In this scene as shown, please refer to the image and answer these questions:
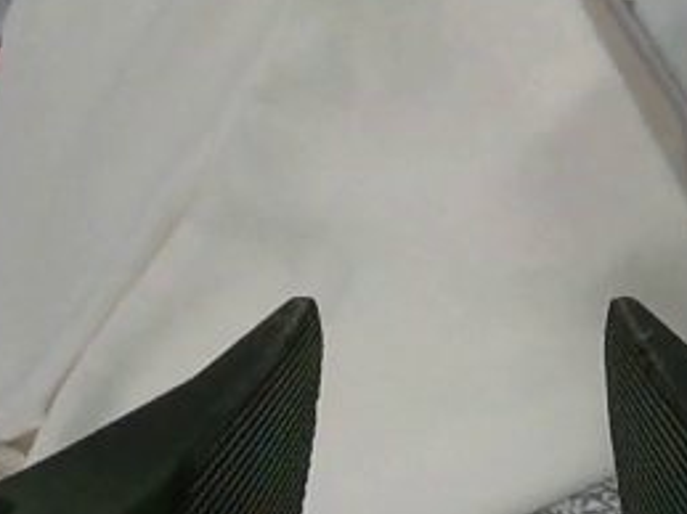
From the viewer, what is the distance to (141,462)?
0.09m

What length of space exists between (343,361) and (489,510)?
57 mm

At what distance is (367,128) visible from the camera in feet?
0.80

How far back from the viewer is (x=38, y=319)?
0.45 meters

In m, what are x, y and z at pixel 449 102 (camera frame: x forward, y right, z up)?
(0.217, 0.022, 0.033)

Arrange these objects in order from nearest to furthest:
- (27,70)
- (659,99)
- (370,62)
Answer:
1. (659,99)
2. (370,62)
3. (27,70)

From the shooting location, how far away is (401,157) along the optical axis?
235mm

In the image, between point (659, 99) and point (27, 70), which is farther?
point (27, 70)

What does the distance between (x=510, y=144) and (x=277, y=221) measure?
0.09m

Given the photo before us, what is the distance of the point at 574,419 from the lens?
207 millimetres

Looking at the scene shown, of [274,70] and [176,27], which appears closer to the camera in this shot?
[274,70]

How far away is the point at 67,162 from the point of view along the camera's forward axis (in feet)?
1.30

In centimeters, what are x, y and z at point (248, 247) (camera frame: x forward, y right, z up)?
(29.9, -2.6, 0.3)

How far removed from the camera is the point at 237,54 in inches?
11.15

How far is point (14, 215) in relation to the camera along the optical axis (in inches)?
17.87

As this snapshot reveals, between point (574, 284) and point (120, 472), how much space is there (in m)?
0.13

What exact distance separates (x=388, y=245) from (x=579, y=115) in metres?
0.07

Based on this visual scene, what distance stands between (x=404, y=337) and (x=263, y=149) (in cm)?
6.9

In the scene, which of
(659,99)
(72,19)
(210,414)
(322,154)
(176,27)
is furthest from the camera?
(72,19)

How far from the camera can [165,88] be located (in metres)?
0.32

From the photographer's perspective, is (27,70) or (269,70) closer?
(269,70)

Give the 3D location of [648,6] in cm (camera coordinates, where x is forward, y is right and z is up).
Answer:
(17.1, 5.2, 4.3)

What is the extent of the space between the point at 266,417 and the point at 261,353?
0.01 meters
